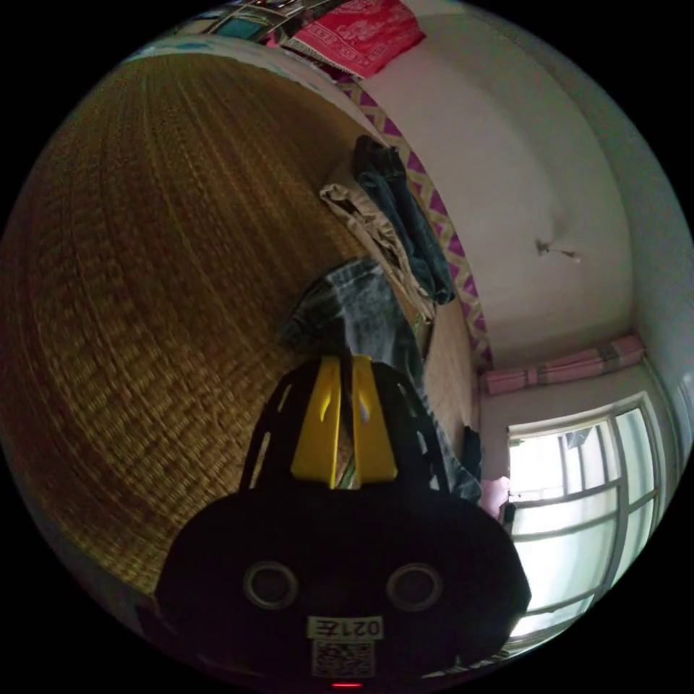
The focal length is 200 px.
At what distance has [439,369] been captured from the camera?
594 millimetres

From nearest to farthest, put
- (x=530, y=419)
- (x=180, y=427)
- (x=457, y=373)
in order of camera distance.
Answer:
(x=180, y=427)
(x=457, y=373)
(x=530, y=419)

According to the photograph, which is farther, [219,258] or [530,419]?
[530,419]

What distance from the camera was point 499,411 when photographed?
5.425 feet

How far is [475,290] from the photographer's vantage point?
168.9 centimetres

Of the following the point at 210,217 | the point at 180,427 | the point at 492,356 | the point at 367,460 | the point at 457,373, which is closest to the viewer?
the point at 367,460

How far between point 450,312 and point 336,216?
97.5 centimetres

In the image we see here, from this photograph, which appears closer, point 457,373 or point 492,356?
point 457,373

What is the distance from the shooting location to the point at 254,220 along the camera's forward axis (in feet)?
0.520

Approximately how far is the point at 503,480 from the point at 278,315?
1546mm

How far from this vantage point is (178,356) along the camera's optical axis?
100 mm

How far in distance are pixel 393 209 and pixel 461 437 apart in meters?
0.886

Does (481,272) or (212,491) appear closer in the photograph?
(212,491)

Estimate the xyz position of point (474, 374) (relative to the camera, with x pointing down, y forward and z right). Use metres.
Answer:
(0.189, 1.633, 1.098)

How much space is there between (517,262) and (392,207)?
6.079 feet

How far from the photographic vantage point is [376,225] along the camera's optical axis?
291 mm

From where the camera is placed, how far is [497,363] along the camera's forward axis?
6.429 ft

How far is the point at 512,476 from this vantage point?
125.8cm

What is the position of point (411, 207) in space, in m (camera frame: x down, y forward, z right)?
(-0.266, 0.305, 0.108)

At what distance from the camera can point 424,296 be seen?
1.457 ft

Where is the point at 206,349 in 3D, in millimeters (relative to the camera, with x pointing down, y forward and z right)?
(-3, 116, -97)

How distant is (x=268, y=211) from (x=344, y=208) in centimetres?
13.2

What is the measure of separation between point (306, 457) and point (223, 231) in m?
0.179
